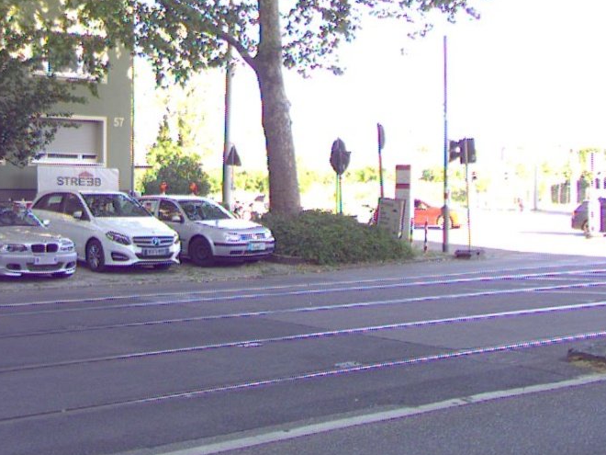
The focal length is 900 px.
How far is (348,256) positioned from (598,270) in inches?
207

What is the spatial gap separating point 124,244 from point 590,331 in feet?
31.0

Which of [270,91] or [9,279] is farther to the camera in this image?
[270,91]

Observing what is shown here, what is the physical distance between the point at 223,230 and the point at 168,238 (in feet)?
5.48

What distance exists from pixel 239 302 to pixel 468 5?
18398 mm

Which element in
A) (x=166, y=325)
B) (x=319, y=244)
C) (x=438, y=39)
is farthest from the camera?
(x=438, y=39)

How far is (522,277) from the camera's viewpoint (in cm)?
1609

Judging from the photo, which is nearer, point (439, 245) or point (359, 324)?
point (359, 324)

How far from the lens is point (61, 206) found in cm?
1860

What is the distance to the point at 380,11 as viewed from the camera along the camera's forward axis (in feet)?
104

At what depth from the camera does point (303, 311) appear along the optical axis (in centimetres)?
1083

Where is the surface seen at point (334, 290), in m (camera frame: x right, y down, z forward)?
(0.38, 0.85, 13.23)

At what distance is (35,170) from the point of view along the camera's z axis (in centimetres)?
2846

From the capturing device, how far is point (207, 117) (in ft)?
225

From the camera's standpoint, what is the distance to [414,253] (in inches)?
893

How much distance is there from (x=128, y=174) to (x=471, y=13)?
1402 cm

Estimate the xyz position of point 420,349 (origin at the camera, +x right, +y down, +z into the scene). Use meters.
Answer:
(0.96, 1.02, 8.42)

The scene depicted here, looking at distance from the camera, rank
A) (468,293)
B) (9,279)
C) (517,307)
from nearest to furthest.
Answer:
(517,307) → (468,293) → (9,279)

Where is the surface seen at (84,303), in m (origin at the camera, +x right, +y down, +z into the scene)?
(-2.62, 0.90, 10.67)

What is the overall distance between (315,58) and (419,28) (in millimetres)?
3136

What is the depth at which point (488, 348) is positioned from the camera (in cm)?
875

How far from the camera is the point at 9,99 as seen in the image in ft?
94.1

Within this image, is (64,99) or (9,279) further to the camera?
(64,99)
